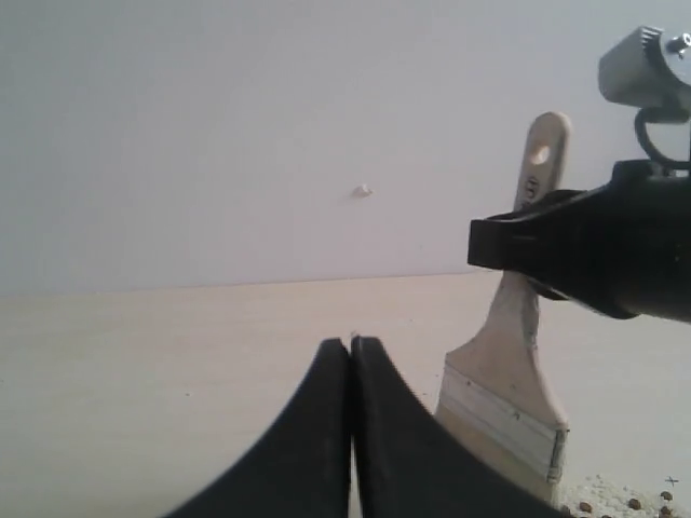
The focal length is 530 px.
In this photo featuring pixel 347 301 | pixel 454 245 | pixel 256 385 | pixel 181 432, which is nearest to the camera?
pixel 181 432

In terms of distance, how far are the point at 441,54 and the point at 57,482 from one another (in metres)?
0.557

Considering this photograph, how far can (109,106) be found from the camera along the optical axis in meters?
0.586

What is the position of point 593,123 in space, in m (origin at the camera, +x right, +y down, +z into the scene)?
(0.323, -0.144, 0.693)

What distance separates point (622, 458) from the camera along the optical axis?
0.424 m

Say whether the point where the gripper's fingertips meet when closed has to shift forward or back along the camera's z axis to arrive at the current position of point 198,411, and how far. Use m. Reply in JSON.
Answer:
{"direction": "forward", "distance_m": 0.342}

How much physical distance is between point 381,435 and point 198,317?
57.0 cm

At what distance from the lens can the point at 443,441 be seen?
2.98 inches

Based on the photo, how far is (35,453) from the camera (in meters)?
0.412

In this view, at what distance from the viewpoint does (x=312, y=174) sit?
25.88 inches

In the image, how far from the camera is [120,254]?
2.156ft

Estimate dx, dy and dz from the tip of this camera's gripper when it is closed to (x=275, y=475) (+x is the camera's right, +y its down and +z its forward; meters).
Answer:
(-0.010, -0.001, -0.052)

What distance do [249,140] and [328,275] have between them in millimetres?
211

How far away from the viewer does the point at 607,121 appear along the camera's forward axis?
69.5cm

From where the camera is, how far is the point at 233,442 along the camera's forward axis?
42.7 cm

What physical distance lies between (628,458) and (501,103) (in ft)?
1.361

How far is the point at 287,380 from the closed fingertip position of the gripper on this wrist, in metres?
0.405

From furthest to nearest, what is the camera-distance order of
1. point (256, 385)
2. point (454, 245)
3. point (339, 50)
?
point (454, 245)
point (339, 50)
point (256, 385)

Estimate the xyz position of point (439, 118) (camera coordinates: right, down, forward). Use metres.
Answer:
(0.119, -0.144, 0.655)

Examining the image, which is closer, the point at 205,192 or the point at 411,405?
the point at 411,405

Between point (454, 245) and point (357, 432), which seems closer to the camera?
point (357, 432)

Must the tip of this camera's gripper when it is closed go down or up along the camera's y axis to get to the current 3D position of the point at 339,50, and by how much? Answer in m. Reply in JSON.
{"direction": "up", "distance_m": 0.241}

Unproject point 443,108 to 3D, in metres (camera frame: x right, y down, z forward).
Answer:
(0.122, -0.155, 0.651)

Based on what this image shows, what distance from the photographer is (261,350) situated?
55.6cm

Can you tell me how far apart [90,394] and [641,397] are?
1.655ft

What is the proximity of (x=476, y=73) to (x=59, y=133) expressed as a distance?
48.1cm

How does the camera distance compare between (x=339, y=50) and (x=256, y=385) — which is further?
(x=339, y=50)
